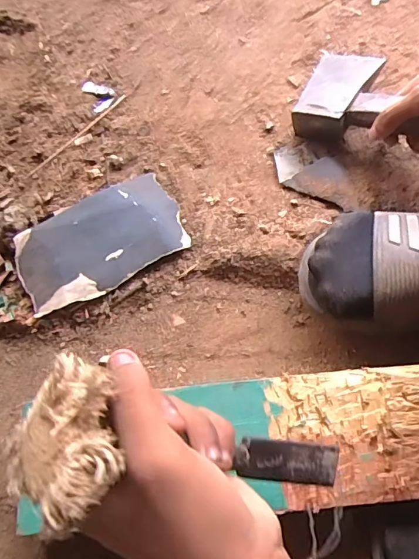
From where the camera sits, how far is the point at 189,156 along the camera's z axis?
1.563ft

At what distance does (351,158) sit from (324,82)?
0.285ft

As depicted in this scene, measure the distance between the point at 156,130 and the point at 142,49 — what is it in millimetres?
116

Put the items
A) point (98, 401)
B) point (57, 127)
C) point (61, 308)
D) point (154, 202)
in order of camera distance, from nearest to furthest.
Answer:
1. point (98, 401)
2. point (61, 308)
3. point (154, 202)
4. point (57, 127)

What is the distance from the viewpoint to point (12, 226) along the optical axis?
0.435 metres

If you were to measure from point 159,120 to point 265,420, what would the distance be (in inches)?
13.40

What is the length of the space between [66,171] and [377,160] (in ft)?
1.088

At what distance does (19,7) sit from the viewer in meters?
0.554

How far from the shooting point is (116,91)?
0.512 m

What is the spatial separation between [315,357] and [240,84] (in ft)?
1.042

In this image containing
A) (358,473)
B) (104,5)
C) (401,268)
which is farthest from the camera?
(104,5)

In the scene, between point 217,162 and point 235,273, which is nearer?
point 235,273

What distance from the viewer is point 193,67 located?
517mm

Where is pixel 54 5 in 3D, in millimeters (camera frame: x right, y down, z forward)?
(-195, -344, 556)

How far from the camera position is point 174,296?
0.423 metres

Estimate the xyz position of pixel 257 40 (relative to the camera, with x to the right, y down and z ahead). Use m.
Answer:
(0.058, -0.288, 0.533)

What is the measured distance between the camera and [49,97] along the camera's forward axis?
51.1cm

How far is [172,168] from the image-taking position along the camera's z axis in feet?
1.555

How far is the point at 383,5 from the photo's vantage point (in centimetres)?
54.3

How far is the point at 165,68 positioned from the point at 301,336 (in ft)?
1.129

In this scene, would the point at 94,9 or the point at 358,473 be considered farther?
the point at 94,9

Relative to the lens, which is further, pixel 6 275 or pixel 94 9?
pixel 94 9

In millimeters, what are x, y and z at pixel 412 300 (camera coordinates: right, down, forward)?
(165, 17, 360)
